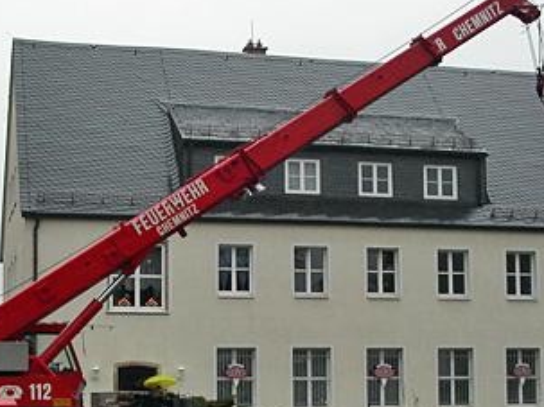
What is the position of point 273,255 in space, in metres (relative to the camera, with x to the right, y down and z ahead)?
(0.05, 1.50, 38.13)

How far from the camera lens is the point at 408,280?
3931cm

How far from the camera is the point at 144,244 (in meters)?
23.0

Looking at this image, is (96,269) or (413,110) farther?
(413,110)

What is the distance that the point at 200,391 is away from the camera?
3669 cm

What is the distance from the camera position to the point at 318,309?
38.5 meters

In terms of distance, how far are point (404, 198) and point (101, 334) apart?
10.6 m

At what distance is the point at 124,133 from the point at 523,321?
13474 millimetres

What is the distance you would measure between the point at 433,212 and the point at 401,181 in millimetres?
1364

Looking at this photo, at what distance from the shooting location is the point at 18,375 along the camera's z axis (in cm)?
2251

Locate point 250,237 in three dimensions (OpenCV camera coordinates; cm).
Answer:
(-62, 98, 3804)

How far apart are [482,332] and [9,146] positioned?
1667cm

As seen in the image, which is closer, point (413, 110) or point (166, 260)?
point (166, 260)

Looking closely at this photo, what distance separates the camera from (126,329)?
36083 millimetres

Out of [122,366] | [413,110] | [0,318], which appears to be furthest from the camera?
[413,110]

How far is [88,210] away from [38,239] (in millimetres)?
1684

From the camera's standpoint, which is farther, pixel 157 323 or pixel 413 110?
pixel 413 110

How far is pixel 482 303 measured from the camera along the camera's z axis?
131 feet

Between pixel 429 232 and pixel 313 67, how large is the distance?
26.9ft

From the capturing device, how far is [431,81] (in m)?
45.5

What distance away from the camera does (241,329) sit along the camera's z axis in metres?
37.5

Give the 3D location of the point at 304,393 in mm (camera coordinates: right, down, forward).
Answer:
(938, 5524, 38091)

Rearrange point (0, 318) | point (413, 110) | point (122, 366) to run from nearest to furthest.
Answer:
point (0, 318)
point (122, 366)
point (413, 110)
